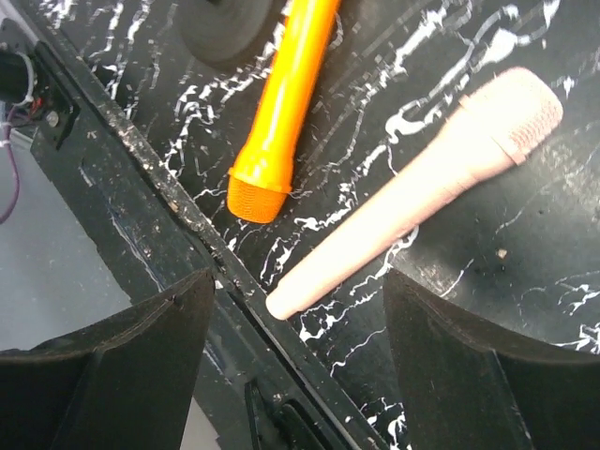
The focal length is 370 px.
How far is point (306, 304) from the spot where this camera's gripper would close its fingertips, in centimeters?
14.2

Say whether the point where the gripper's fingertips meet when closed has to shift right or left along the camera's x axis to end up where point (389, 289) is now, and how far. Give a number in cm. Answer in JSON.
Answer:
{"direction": "right", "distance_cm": 3.4}

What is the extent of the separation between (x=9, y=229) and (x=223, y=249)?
406mm

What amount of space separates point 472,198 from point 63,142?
477mm

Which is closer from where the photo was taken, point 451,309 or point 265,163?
point 451,309

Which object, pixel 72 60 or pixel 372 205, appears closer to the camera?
pixel 372 205

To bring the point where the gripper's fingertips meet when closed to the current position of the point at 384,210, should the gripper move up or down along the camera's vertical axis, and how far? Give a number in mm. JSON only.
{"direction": "up", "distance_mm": 32}

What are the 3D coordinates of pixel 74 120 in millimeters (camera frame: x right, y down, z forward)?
(-279, -134, 448)

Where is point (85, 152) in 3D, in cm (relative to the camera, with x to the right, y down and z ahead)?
(-26.1, -9.3, 44.2)

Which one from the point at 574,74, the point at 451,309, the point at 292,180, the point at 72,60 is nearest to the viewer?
the point at 451,309

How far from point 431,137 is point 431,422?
0.20 m

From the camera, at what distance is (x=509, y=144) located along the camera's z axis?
19.3 centimetres

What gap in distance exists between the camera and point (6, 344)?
58.6cm

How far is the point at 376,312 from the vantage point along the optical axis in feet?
0.92

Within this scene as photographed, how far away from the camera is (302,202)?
30.3cm

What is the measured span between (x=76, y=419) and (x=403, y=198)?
0.20 m

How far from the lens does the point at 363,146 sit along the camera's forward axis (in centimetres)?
27.4

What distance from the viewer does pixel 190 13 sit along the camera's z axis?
1.121 ft

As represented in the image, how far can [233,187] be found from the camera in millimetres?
278

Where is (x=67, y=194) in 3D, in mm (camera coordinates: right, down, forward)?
(-298, -44, 465)

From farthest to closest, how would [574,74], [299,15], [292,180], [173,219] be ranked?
[173,219]
[292,180]
[299,15]
[574,74]

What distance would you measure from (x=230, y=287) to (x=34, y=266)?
1.165 feet

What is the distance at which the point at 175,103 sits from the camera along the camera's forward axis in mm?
361

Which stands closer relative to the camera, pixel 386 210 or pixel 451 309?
pixel 451 309

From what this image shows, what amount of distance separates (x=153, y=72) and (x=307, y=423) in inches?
14.49

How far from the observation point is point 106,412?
67 mm

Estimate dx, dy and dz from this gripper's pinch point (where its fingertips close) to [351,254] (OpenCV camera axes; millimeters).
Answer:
(36, -2, 105)
